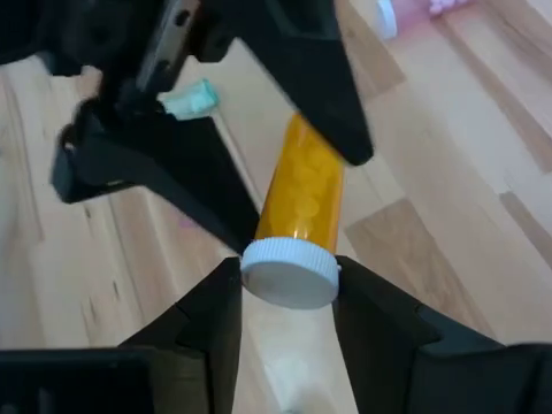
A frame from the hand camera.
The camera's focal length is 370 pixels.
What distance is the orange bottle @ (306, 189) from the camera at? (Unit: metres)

0.103m.

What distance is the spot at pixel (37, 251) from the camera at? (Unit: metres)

0.326m.

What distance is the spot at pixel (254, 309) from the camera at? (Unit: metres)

0.255m.

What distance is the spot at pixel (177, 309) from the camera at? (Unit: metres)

0.071m.

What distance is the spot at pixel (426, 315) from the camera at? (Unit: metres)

0.071m.

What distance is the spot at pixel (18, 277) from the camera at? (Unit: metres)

0.324m.

